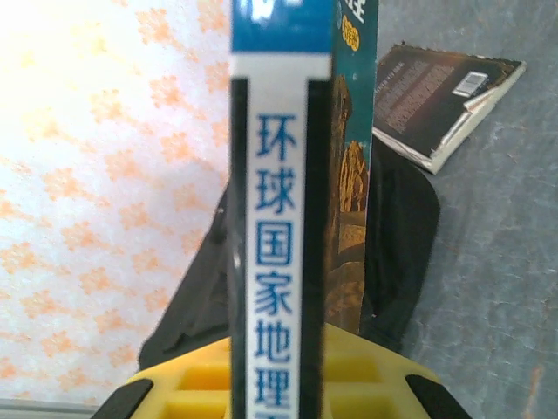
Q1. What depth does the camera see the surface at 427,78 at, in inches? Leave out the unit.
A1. 17.5

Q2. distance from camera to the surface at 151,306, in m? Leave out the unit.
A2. 0.686

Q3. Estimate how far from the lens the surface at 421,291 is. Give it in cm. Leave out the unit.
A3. 34.4

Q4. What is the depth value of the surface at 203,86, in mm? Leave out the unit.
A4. 581

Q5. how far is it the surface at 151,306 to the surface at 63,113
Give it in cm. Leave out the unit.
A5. 38.9

